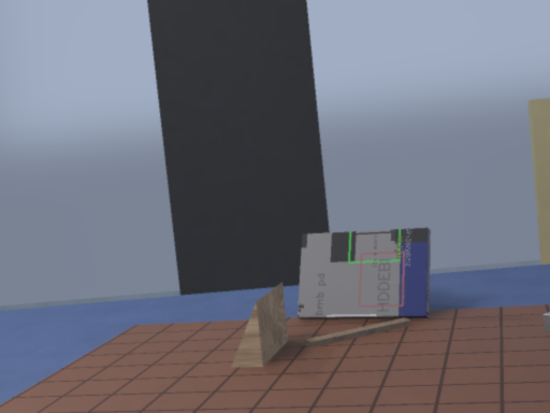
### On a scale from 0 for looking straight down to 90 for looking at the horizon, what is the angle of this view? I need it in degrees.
85

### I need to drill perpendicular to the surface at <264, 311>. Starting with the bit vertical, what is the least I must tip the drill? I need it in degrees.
90

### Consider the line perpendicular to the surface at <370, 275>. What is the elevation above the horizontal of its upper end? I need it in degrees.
24

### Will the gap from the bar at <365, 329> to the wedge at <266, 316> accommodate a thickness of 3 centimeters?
no

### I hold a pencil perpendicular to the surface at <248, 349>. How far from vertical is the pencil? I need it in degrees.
90

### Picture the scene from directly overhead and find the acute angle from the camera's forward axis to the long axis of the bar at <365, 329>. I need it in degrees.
64

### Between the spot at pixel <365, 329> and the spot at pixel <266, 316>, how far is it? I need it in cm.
9

